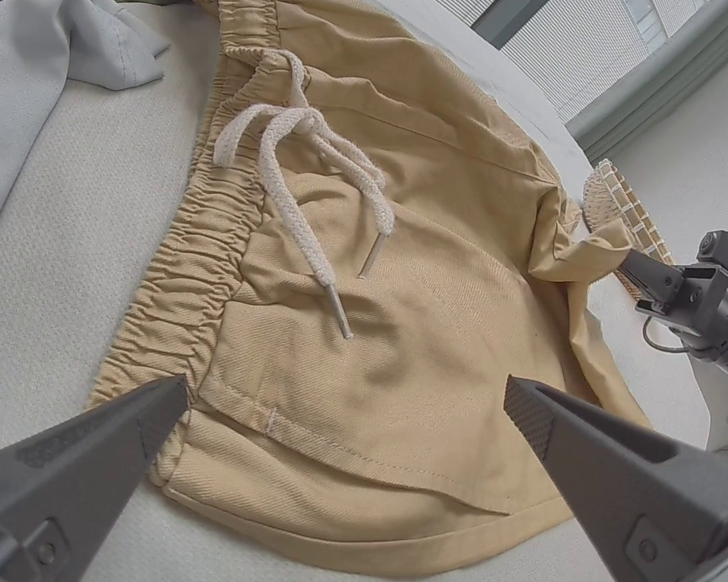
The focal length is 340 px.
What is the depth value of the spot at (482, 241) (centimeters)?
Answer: 22.7
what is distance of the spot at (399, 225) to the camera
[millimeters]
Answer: 180
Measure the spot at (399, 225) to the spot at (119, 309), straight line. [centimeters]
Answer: 13.5
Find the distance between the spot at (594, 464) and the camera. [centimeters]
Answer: 6.5
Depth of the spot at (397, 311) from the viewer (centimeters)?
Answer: 14.4
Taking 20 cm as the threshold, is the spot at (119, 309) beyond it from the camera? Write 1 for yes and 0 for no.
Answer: 0
